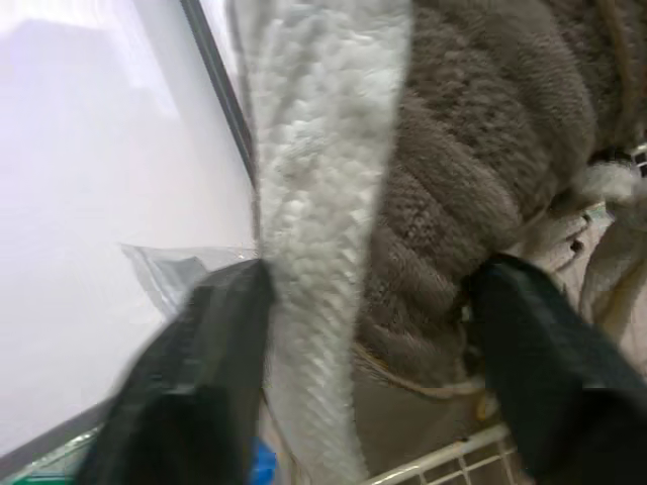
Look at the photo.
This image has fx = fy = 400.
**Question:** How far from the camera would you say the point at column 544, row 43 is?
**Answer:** roughly 7.4cm

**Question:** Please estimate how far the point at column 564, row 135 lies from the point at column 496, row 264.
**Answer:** roughly 3.0cm

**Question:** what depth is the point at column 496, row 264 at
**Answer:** roughly 8.9cm

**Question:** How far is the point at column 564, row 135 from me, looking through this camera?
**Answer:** roughly 7.9cm

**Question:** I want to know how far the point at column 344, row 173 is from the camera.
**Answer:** roughly 8.2cm

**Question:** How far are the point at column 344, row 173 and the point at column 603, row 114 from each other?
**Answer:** roughly 5.8cm

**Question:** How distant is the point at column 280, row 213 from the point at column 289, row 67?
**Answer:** roughly 3.1cm

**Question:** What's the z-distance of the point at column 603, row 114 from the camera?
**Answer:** roughly 8.5cm

